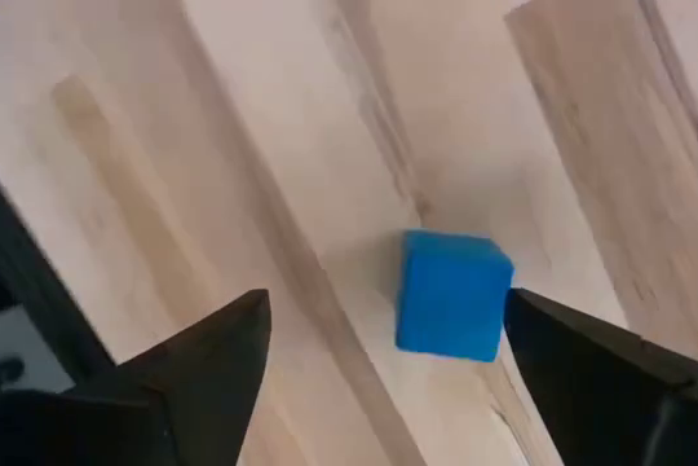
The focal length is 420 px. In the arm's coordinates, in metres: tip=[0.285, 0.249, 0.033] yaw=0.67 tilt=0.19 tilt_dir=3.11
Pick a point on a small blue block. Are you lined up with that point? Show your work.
Small blue block: pixel (458, 269)
Where the gripper would land: (396, 289)
Gap right in the image ≈ 0.016 m
Gap up in the image ≈ 0.006 m
Image right, in the arm's axes = (cos(yaw), sin(yaw)) = (cos(0.67), sin(0.67)) = (0.784, 0.621)
Image up, in the arm's axes = (-sin(yaw), cos(yaw)) = (-0.621, 0.784)
Move = gap right · image right + gap up · image up = 0.016 · (0.784, 0.621) + 0.006 · (-0.621, 0.784) = (0.009, 0.015) m
Target = tip + move = (0.285, 0.249) + (0.009, 0.015) = (0.294, 0.264) m
Distance to move = √(0.009² + 0.015²) = 0.017 m
Lined up (within 0.02 m)? 0.017 < 0.02, so yes
